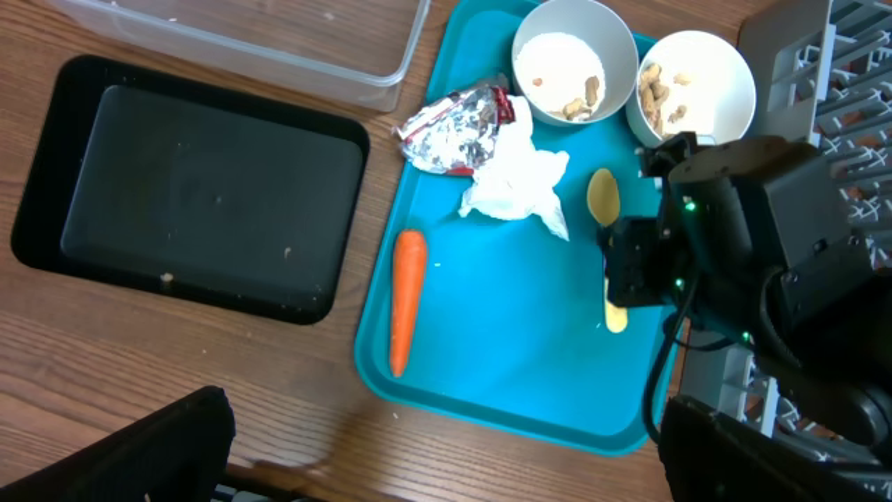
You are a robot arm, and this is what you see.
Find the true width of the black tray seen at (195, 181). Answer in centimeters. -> 27.3cm
